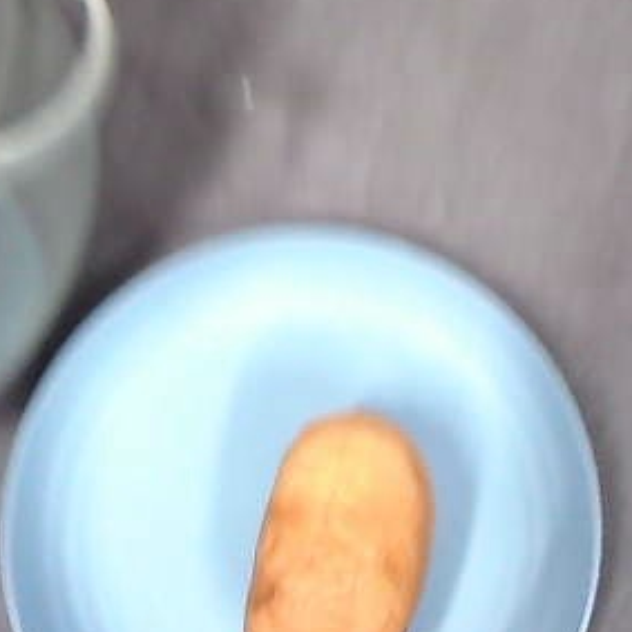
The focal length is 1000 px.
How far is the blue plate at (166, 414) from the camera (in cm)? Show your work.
Real size: about 19.9 cm
Edge pixels: (3, 548), (600, 507)
Apparent size = sqrt((600 - 3)^2 + (548 - 507)^2) = 598 px
Depth = focal length * real size / apparent size = 1000 * 19.9 / 598 = 33.3 cm
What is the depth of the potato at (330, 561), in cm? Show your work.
Real size: about 5.0 cm
Edge pixels: (260, 544), (421, 584)
Apparent size = sqrt((421 - 260)^2 + (584 - 544)^2) = 166 px
Depth = focal length * real size / apparent size = 1000 * 5.0 / 166 = 30.1 cm
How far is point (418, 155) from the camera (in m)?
0.400
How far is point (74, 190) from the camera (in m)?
0.341
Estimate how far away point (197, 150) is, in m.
0.408
